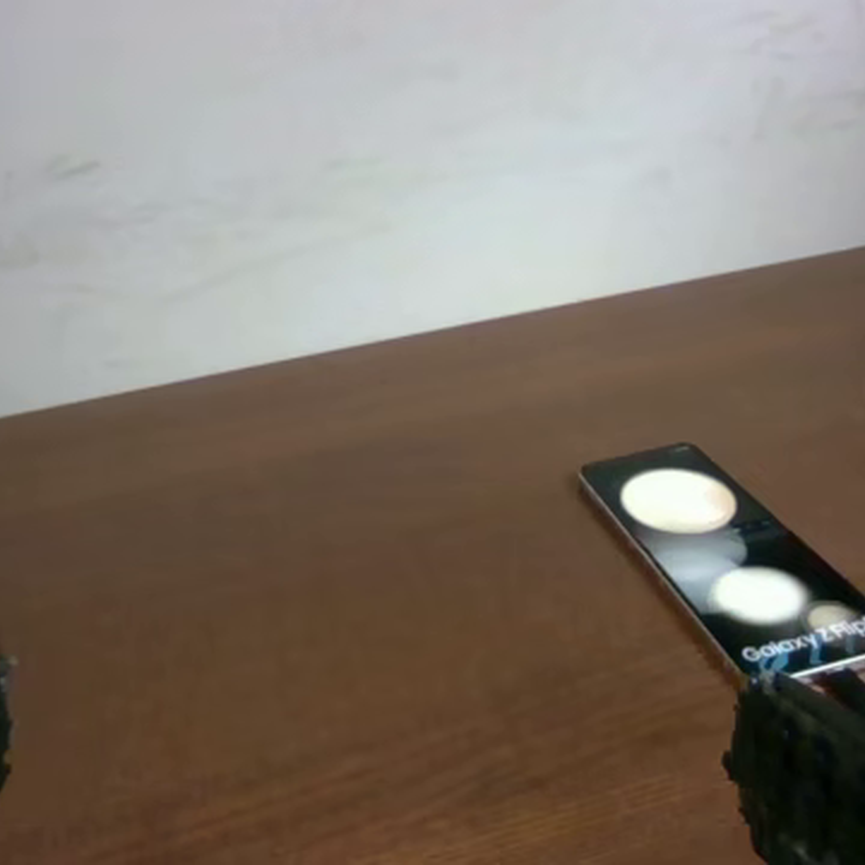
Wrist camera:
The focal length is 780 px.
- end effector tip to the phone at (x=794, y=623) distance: 11.3 inches
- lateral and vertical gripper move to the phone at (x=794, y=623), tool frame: right by 6.7 inches and down by 5.5 inches
